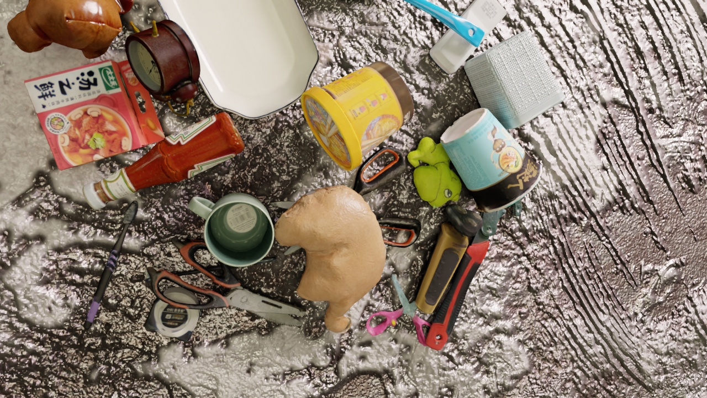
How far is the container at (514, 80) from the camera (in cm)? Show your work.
Opposite edges: (494, 46), (533, 119)
Actual size ≈ 11.9 cm
Apparent size = √((533 − 494)² + (119 − 46)²) = 83 px
Focal length ≈ 510 px
Distance from the camera = focal length × actual size ÷ apparent size = 510 × 11.9 ÷ 83 = 73.1 cm
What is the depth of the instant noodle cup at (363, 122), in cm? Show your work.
Opposite edges: (316, 139), (404, 81)
Actual size ≈ 14.1 cm
Apparent size = √((404 − 316)² + (139 − 81)²) = 105 px
Distance from the camera = focal length × actual size ÷ apparent size = 510 × 14.1 ÷ 105 = 68.5 cm
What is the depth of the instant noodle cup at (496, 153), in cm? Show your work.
Opposite edges: (467, 113), (517, 201)
Actual size ≈ 14.4 cm
Apparent size = √((517 − 467)² + (201 − 113)²) = 101 px
Distance from the camera = focal length × actual size ÷ apparent size = 510 × 14.4 ÷ 101 = 72.7 cm
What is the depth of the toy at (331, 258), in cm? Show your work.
Opposite edges: (297, 199), (349, 328)
Actual size ≈ 19.3 cm
Apparent size = √((349 − 297)² + (328 − 199)²) = 139 px
Distance from the camera = focal length × actual size ÷ apparent size = 510 × 19.3 ÷ 139 = 70.8 cm
